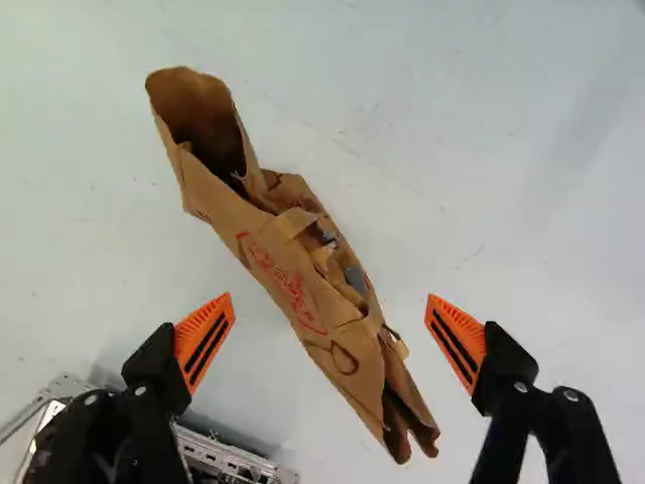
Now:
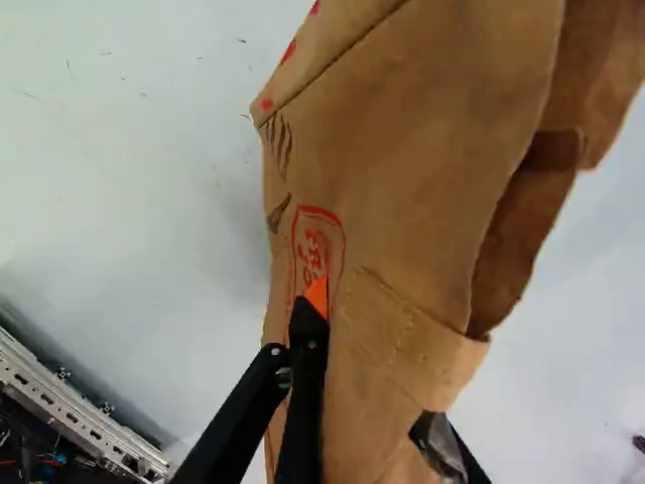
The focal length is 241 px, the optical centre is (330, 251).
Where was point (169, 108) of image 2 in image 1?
[174, 186]
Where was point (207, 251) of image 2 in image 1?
[241, 283]
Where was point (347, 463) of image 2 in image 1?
moved
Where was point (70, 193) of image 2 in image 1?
[129, 277]
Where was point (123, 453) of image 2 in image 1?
[236, 467]
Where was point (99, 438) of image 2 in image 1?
[213, 459]
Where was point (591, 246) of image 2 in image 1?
[584, 145]
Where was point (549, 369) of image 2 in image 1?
[598, 278]
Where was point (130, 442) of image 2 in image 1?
[238, 456]
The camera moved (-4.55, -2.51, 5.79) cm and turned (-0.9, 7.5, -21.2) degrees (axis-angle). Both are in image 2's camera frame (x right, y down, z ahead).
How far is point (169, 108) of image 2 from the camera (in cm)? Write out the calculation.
In image 1: (174, 186)
Lens distortion: small
Corrected for the turn = (174, 186) rotated by (0.9, -7.5, 21.2) degrees = (164, 112)
Disparity in x = 164 - 169 = -5 px, too small to triangulate
Estimated depth ≈ 35.3 cm
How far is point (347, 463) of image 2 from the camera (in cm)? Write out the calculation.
In image 1: it moved, so can't triangulate
Estimated depth ≈ 8.1 cm
